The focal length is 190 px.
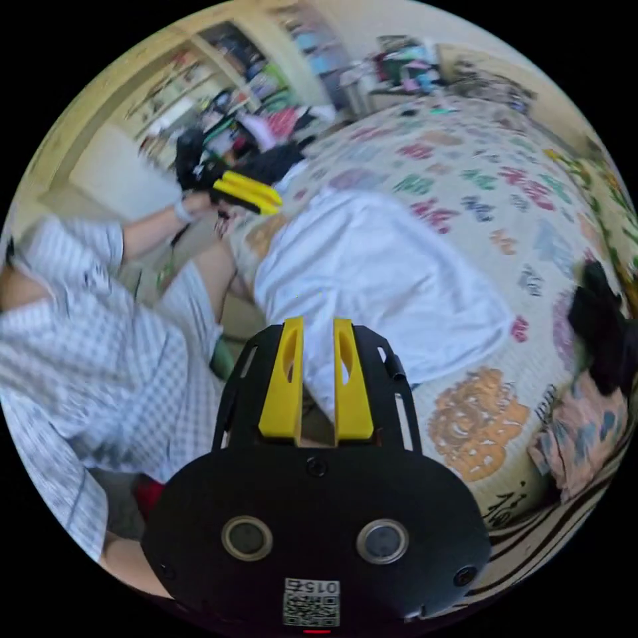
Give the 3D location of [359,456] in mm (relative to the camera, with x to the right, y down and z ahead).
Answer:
(13, 39, 47)

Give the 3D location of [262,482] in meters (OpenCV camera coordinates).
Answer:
(-0.015, 0.044, 0.040)

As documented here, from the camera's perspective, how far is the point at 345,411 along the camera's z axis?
2.60 inches

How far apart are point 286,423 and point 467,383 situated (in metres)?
0.253

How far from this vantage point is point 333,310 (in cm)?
29.1

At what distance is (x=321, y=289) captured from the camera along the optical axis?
1.006 ft

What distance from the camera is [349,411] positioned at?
6.6 centimetres

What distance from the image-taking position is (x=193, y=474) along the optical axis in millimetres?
39

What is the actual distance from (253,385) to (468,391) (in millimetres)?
263

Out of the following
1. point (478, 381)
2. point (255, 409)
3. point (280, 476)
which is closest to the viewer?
point (280, 476)

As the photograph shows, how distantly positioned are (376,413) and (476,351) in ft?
0.767

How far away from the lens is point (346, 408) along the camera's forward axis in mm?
67

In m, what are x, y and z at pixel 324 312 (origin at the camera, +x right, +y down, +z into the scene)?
(0.013, -0.020, 0.296)

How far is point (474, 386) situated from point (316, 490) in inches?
10.24

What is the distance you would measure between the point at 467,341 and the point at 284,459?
0.265 m

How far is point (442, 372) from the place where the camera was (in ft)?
0.690

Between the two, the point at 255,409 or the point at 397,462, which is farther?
the point at 255,409

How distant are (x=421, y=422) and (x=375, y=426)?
0.687 feet

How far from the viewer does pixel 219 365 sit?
40.3 cm

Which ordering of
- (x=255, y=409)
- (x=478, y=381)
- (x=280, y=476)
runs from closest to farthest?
(x=280, y=476) → (x=255, y=409) → (x=478, y=381)

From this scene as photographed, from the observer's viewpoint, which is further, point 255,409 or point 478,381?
point 478,381

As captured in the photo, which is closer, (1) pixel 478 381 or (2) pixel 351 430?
(2) pixel 351 430

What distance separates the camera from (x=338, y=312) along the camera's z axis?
28.8 centimetres
